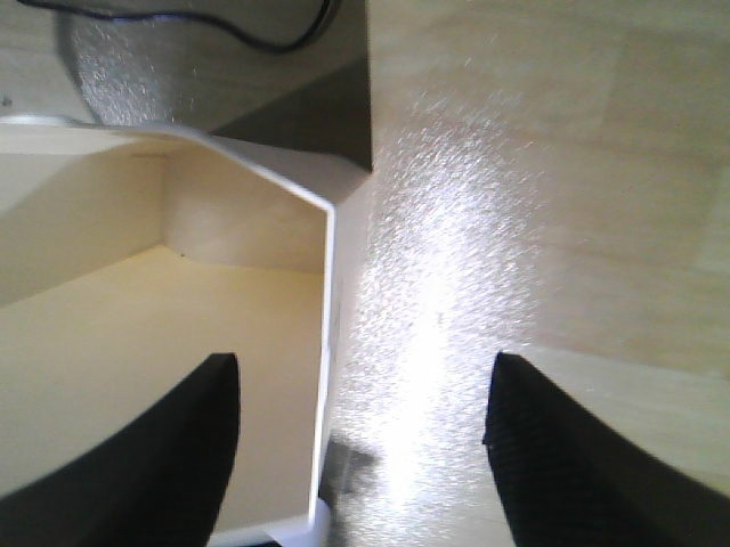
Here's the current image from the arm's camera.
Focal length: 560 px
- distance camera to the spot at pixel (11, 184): 42cm
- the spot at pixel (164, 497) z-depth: 8cm
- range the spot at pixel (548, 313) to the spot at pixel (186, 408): 61cm
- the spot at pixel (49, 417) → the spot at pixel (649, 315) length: 60cm
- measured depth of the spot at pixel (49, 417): 35cm
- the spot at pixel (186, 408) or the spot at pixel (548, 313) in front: the spot at pixel (186, 408)
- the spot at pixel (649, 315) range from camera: 65cm
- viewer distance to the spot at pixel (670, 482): 7cm
